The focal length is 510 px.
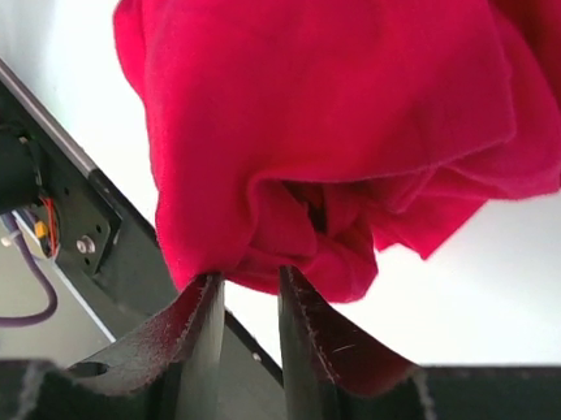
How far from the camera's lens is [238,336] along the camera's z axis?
322 millimetres

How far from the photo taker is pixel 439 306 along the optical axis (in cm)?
23.1

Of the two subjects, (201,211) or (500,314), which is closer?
(201,211)

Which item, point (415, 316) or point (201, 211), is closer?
point (201, 211)

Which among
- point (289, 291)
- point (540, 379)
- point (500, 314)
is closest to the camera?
point (540, 379)

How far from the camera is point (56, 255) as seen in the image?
423 mm

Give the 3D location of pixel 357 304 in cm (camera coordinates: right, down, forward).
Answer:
(3.8, 4.8, 25.7)

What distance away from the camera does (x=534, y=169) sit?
0.14 meters

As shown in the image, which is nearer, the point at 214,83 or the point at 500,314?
the point at 214,83

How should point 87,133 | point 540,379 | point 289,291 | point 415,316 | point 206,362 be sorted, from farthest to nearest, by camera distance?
1. point 87,133
2. point 415,316
3. point 289,291
4. point 206,362
5. point 540,379

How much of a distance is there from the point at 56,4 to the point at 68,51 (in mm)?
29

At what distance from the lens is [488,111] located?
125 mm

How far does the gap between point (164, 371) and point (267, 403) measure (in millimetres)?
275

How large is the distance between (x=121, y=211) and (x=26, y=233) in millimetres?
159

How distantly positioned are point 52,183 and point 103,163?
59mm

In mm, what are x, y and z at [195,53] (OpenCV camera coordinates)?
(-22, -40, 129)

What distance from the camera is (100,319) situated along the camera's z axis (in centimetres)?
41.6

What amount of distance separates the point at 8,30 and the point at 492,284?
36.5 centimetres

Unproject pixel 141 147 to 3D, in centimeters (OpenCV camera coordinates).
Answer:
(-8.8, -3.9, 31.6)

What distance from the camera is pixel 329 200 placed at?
17.4 centimetres

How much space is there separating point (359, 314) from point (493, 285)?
0.228 feet

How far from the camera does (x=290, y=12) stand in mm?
124

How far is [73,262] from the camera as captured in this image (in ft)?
1.33
